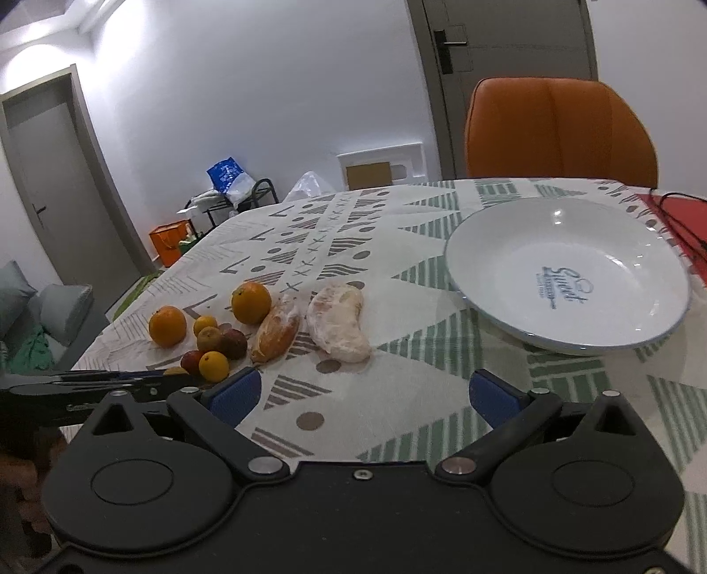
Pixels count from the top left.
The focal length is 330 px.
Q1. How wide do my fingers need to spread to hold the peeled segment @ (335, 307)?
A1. Approx. 4 centimetres.

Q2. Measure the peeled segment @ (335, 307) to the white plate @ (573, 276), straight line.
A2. Approx. 21 centimetres.

